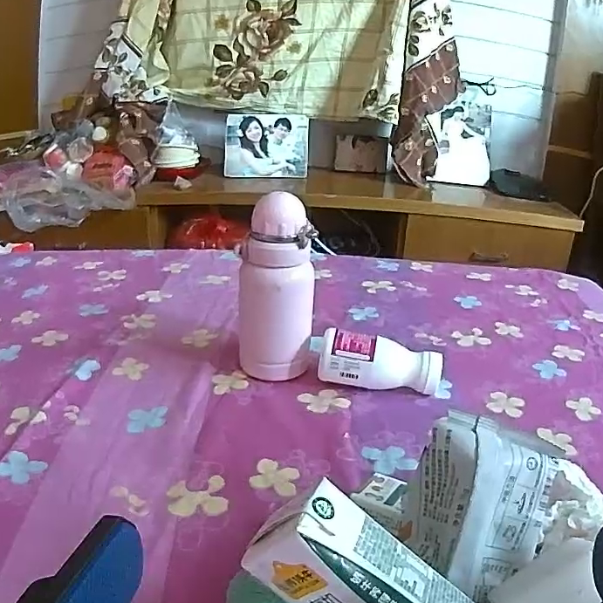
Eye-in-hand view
Q: From the camera's view, which side of the upright flask should you push, left or right, to slide it away from the small bottle @ (380,363)?
A: Right
Q: For a viewer looking at a mirror reflection of this photo, which item sits on the left-hand side, the upright flask or the standing pouch?
A: The standing pouch
Q: After turning this image 90 degrees to the left, is the standing pouch in the top or bottom half?
A: Top
Q: With equal real widths, which would appear wider in the image: the small bottle @ (380,363) or the standing pouch?
A: The standing pouch
Q: Does reaching the standing pouch with the camera take a longer move than reaching the upright flask?
A: No
Q: Printing this photo line by line beginning at the top, would the upright flask start printing later than the standing pouch?
A: No
